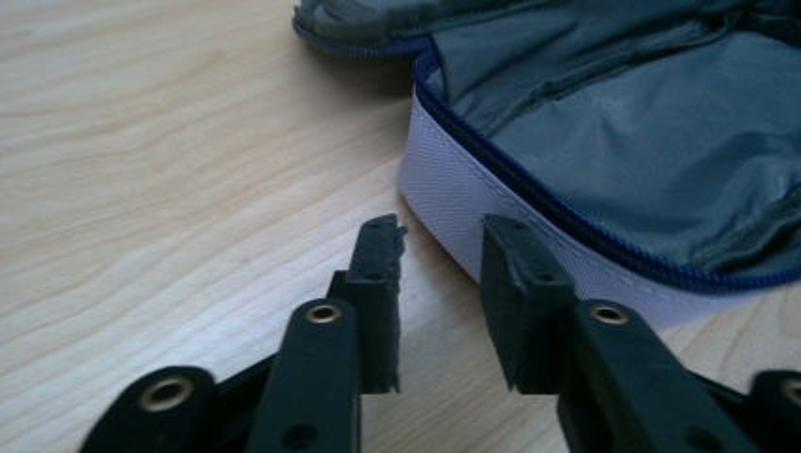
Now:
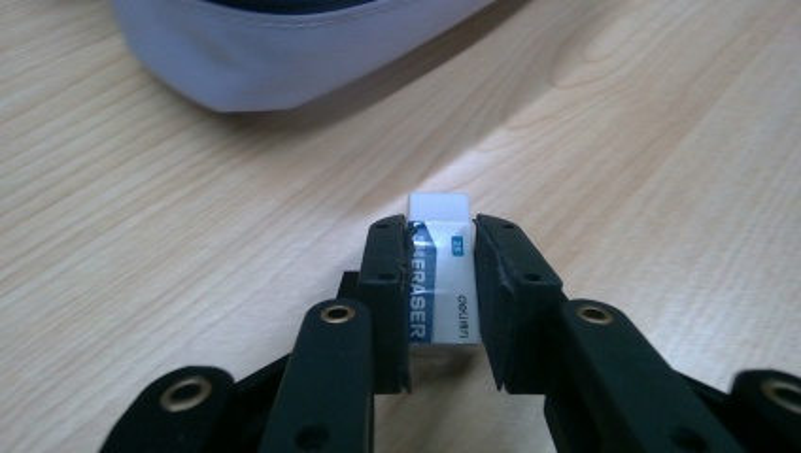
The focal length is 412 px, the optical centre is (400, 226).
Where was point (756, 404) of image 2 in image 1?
on the gripper
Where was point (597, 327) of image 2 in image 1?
on the gripper
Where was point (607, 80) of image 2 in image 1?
out of view
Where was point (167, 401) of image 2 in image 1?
on the gripper
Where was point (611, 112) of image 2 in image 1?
out of view
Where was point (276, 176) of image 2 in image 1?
hidden
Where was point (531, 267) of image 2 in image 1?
on the gripper
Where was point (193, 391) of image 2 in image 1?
on the gripper
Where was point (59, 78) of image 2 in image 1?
[345, 166]
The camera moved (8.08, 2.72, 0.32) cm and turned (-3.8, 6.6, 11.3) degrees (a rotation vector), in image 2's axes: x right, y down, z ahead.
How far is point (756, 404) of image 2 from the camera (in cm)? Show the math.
Same point in image 1: it moves with the camera, so can't triangulate
Estimated depth ≈ 5.3 cm
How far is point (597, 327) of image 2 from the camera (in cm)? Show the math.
Same point in image 1: it moves with the camera, so can't triangulate
Estimated depth ≈ 6.5 cm
